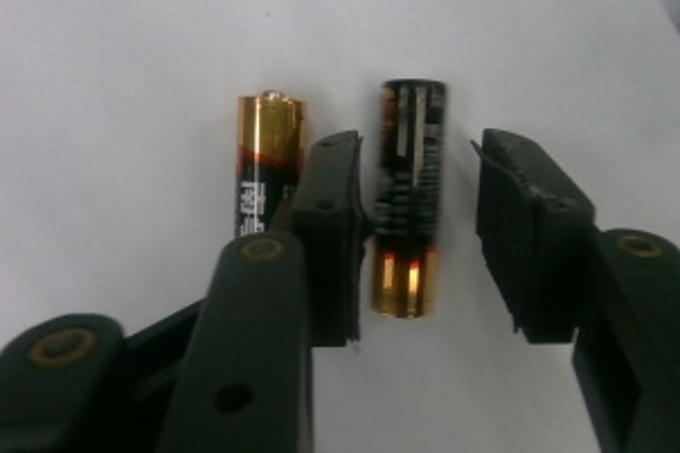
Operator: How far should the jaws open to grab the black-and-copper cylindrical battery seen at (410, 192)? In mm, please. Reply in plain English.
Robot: To grasp the black-and-copper cylindrical battery seen at (410, 192), the gripper must open about 13 millimetres.
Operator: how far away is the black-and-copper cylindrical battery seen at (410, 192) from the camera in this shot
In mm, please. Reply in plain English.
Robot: From the lens, the black-and-copper cylindrical battery seen at (410, 192) is about 101 millimetres away.
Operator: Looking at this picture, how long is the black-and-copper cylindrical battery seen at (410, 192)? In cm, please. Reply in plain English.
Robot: Measured end to end, the black-and-copper cylindrical battery seen at (410, 192) is approximately 4.9 centimetres.
